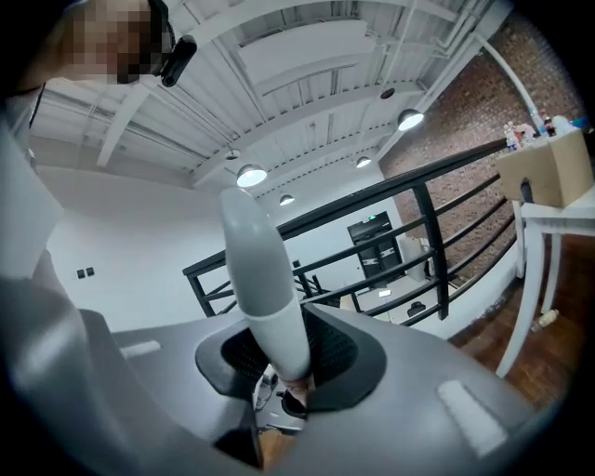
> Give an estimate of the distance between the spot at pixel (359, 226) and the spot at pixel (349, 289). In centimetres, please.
About 572.4 centimetres
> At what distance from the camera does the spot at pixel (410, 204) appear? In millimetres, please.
About 4354 millimetres
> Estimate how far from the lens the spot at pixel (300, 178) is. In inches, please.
About 226.1 inches
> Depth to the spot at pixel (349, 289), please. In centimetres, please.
About 62.8 centimetres
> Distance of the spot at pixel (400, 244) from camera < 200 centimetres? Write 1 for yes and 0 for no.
0
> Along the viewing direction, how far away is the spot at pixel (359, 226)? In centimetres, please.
About 571.7 centimetres
